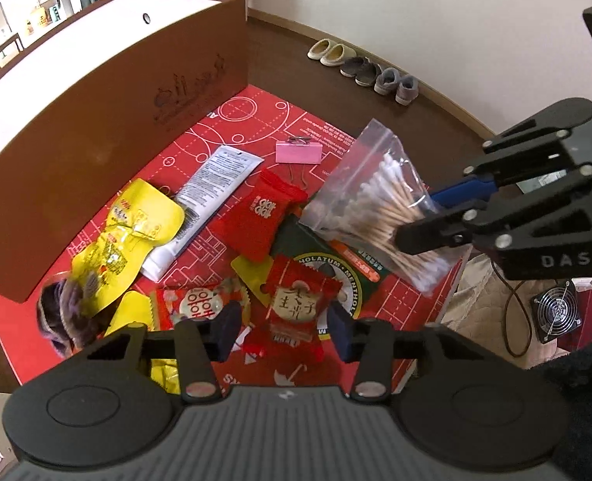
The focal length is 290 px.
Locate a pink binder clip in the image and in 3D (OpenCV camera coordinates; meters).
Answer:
(297, 152), at (0.002, -0.077, 0.244)

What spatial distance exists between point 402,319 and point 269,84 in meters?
1.456

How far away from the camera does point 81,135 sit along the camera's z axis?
0.160 m

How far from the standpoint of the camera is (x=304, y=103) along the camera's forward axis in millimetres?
1299

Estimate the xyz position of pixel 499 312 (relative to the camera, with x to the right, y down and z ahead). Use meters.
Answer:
(0.407, 0.144, 0.461)

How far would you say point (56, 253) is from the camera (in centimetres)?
19.4

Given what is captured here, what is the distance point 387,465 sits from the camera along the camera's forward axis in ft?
0.125

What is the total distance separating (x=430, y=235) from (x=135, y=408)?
0.143 meters

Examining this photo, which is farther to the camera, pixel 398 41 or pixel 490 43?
pixel 398 41

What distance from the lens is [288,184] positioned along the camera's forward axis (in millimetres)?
228

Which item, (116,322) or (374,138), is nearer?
(374,138)

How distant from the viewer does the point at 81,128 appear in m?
0.156

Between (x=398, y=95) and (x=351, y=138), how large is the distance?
4.385 feet

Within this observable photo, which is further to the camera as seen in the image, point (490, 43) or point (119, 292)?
point (490, 43)

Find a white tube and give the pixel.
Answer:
(210, 195)

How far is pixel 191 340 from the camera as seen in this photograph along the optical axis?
0.276 ft

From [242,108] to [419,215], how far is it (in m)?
0.226

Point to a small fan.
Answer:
[556, 315]

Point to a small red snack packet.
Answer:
[297, 303]

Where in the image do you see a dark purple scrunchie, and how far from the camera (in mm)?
(64, 311), 130 mm

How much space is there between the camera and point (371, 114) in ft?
4.292

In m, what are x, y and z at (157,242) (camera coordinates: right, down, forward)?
(-0.093, 0.001, 0.180)

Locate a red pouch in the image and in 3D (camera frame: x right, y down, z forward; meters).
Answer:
(262, 218), at (-0.024, -0.016, 0.210)
